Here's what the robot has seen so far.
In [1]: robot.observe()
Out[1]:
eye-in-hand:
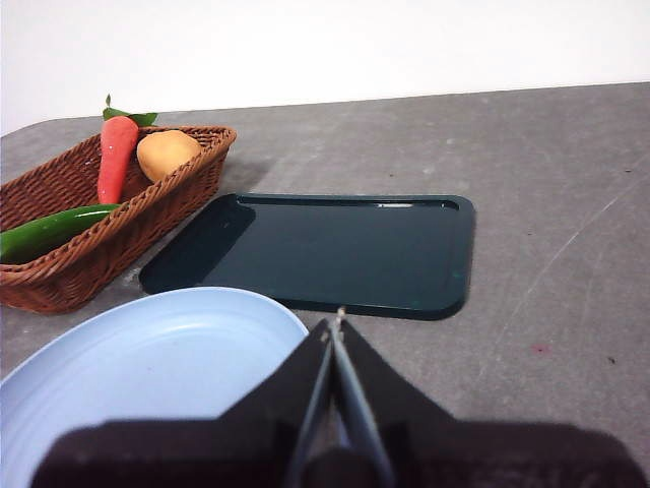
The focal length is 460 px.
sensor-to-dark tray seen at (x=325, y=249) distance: 15 inches
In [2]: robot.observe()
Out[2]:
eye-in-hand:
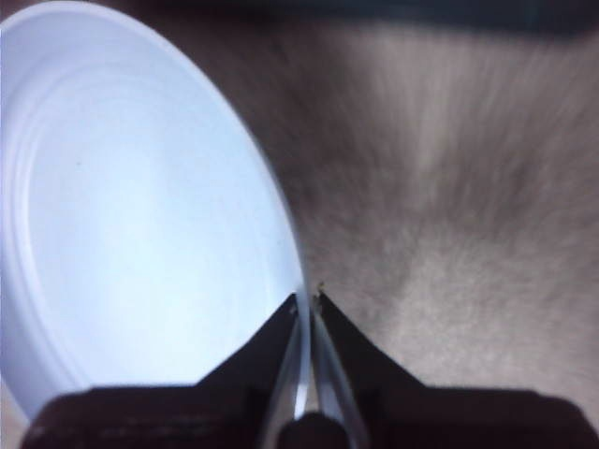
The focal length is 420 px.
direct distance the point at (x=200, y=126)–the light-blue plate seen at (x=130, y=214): 2 inches
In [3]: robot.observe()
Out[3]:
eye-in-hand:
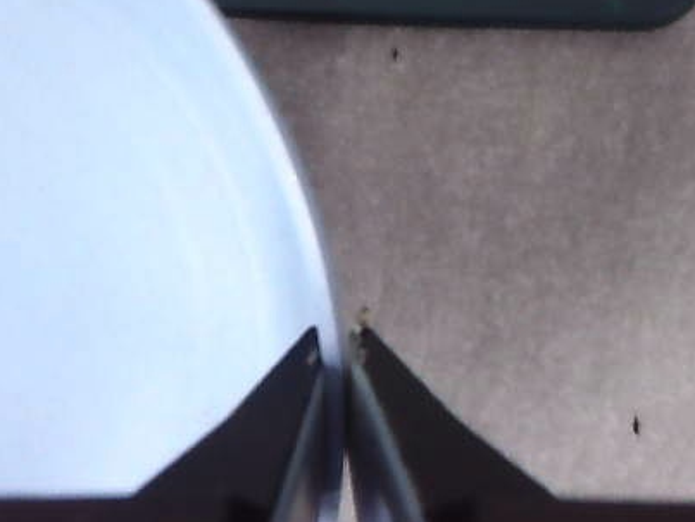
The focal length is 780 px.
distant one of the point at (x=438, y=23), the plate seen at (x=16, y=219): the point at (x=438, y=23)
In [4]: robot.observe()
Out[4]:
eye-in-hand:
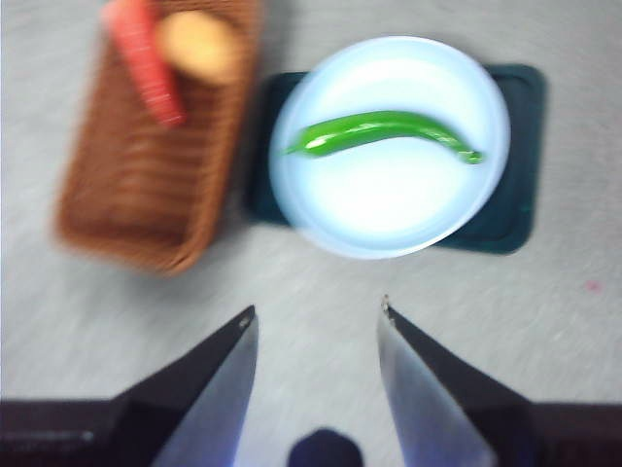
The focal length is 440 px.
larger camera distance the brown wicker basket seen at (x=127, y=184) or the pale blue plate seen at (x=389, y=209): the brown wicker basket
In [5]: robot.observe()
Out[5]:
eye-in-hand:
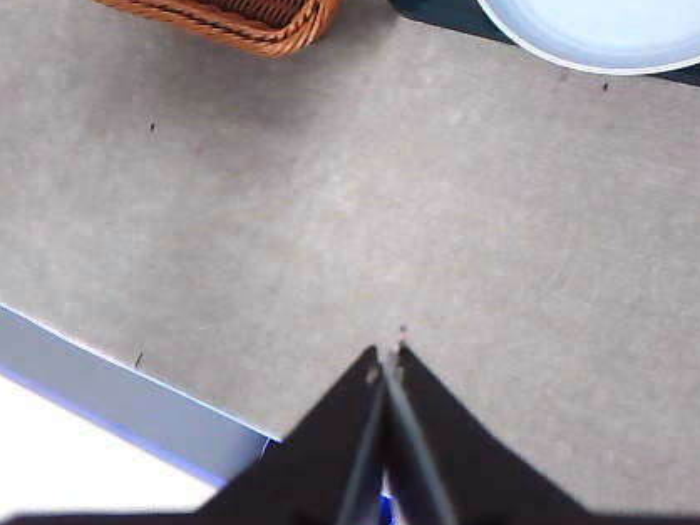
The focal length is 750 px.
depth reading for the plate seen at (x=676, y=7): 16 inches
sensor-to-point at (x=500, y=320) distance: 16 inches
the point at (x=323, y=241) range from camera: 18 inches
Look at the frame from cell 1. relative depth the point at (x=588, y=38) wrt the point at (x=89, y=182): 3 inches
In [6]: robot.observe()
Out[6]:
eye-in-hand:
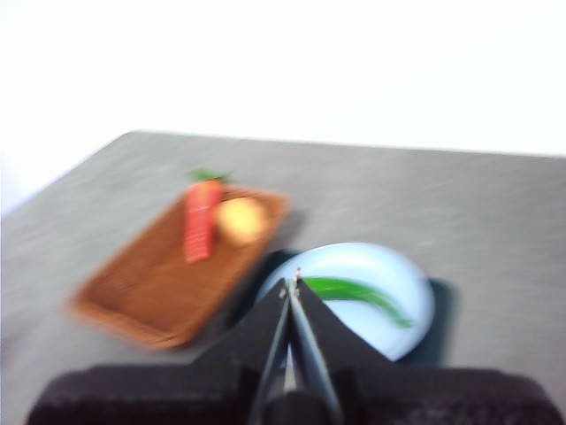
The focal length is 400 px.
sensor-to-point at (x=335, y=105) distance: 31 inches
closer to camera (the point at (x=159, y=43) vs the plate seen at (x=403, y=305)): the plate seen at (x=403, y=305)
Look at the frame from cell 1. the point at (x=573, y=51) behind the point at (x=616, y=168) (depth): 7 inches
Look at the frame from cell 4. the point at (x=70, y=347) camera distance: 19 inches
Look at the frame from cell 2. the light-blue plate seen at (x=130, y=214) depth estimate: 7 inches
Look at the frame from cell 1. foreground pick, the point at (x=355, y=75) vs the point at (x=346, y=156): the point at (x=346, y=156)
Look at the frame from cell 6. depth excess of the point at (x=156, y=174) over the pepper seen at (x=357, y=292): 14 inches
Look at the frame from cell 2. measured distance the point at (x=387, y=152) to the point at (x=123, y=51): 4 inches
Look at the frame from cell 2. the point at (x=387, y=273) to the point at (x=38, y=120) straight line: 6 inches
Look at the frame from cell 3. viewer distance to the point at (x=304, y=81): 13 inches
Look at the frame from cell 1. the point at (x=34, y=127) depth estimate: 35 inches
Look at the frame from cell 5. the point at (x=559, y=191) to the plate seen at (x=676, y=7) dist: 5 inches
